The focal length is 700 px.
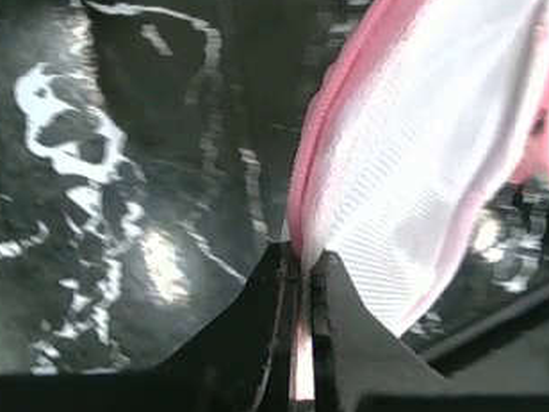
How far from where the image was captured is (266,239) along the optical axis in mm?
262

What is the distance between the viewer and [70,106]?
7.76 inches

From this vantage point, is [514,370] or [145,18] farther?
[514,370]

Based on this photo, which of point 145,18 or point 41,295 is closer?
point 145,18

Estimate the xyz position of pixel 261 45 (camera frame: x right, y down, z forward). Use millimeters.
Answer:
(-4, -50, 213)

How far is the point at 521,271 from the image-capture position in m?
0.361

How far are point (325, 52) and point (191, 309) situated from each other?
0.354ft

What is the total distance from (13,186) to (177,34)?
6.4 cm

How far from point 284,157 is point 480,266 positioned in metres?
0.146

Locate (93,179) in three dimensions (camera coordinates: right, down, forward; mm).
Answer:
(-54, -8, 214)

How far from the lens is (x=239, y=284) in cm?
26.9

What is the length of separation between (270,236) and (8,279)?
0.091 meters

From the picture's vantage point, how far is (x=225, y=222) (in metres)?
0.248

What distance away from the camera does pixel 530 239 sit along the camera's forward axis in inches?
13.69

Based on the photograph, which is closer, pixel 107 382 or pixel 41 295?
pixel 107 382

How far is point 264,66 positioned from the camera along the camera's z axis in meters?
0.218

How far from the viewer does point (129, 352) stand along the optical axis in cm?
26.3
